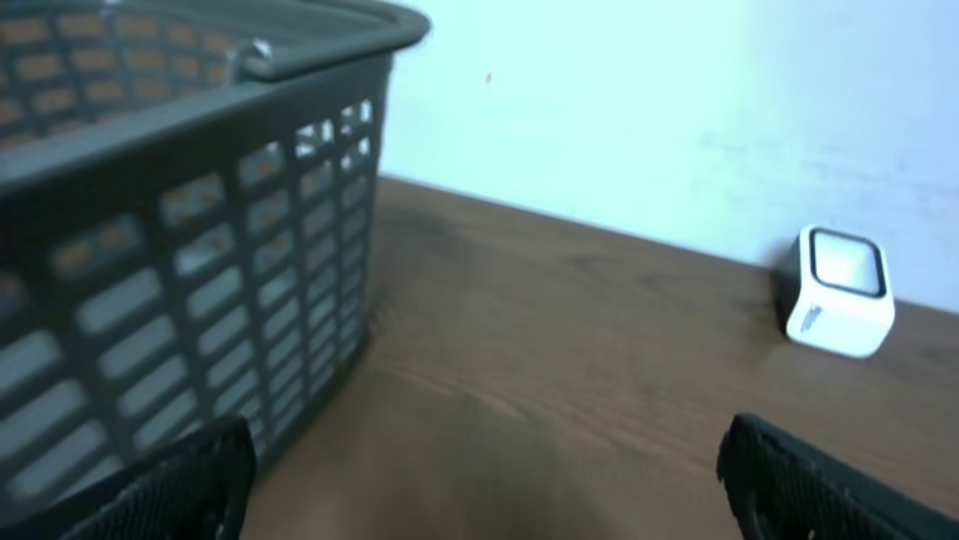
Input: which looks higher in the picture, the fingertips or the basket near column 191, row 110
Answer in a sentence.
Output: The basket near column 191, row 110 is higher in the picture.
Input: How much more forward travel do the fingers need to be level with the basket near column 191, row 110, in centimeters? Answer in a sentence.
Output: Depth-wise, along the approach, the basket near column 191, row 110 lies in front of the fingers by 8.7 cm.
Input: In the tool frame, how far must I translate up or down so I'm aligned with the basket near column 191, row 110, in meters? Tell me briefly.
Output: Move the gripper 0.051 m up.
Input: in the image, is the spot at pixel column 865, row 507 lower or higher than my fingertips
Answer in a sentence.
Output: The spot at pixel column 865, row 507 is lower in the image.
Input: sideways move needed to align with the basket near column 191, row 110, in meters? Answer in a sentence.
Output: The lateral shift required before the jaws line up with the basket near column 191, row 110 is 0.091 m to the left.
